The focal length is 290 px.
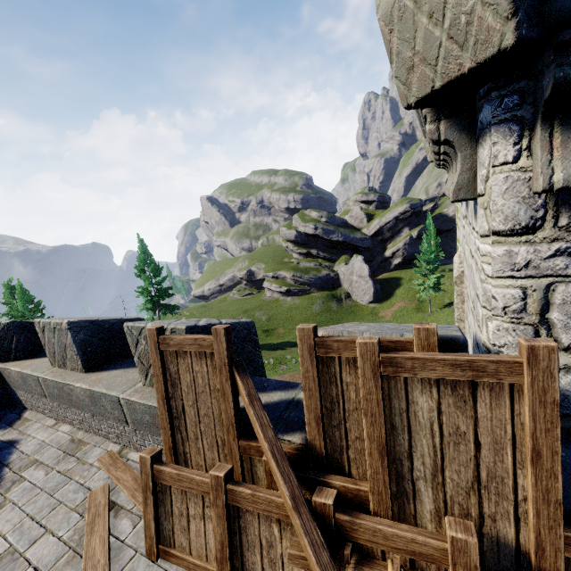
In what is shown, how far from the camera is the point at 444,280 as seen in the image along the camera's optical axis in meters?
47.1

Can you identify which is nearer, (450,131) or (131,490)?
(450,131)

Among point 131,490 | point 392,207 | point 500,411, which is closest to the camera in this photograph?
point 500,411

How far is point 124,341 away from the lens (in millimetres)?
5941

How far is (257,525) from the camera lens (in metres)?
2.53

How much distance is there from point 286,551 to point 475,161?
12.0 feet

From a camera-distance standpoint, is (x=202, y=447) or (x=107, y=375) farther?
(x=107, y=375)

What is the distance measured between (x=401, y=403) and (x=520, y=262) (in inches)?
55.1

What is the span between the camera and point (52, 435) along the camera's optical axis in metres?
5.39

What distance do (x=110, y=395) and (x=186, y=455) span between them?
1.88 m

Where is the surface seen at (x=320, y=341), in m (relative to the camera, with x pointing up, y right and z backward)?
(-0.49, 0.31, -2.48)

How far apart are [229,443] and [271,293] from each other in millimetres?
54353

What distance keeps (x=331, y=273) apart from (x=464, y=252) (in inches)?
2068

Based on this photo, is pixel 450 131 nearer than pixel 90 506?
Yes

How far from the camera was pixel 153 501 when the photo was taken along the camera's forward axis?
2.97m

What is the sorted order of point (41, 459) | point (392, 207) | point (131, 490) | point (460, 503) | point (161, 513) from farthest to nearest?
point (392, 207)
point (41, 459)
point (131, 490)
point (161, 513)
point (460, 503)

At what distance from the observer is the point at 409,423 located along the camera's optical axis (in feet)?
6.97

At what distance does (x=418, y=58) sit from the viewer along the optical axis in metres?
1.98

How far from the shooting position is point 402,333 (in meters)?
2.41

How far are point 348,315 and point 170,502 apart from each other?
47079mm

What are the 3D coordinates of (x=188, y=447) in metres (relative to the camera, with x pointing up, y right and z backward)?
(-1.90, -1.13, -3.34)

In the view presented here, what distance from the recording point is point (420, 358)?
2002 millimetres

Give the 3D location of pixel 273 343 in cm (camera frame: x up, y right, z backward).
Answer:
(-804, -168, -3988)
